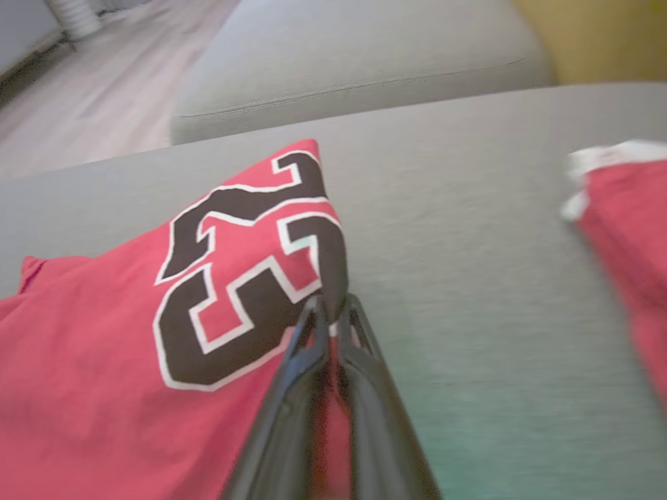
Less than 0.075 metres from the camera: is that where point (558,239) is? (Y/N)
N
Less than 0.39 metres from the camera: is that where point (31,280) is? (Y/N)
Y
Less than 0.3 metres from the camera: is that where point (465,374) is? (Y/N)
Y
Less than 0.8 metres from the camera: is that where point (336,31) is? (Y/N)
Y
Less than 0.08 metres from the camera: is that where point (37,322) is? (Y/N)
N
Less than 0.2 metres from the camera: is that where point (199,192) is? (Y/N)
N
